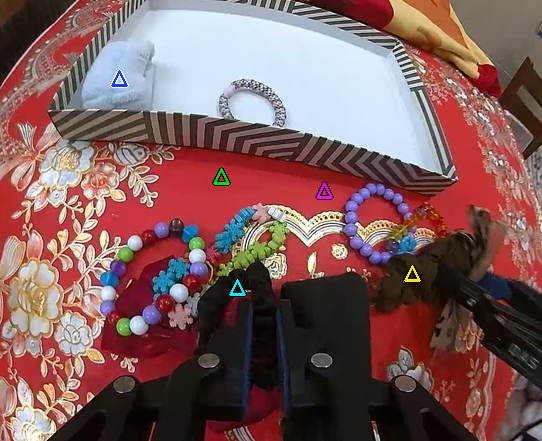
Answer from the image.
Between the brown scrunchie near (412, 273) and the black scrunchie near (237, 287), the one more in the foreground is the black scrunchie.
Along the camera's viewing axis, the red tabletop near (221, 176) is 7.3 in out.
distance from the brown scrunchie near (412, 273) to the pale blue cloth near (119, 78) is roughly 9.4 in
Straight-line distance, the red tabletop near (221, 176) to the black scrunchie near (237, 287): 3.3 in.
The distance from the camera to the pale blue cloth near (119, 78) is 5.9 in.
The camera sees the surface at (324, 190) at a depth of 7.9 in.
